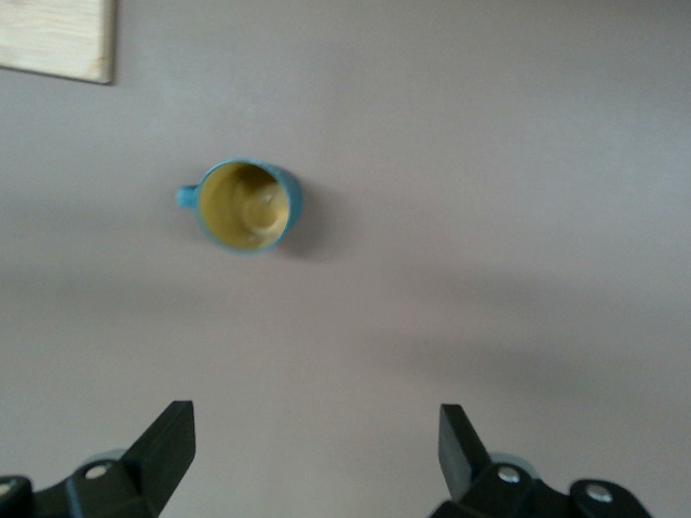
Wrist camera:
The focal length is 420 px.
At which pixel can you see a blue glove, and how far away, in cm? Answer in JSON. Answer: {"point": null, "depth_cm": null}
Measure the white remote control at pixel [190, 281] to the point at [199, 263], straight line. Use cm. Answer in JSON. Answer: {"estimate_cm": null}
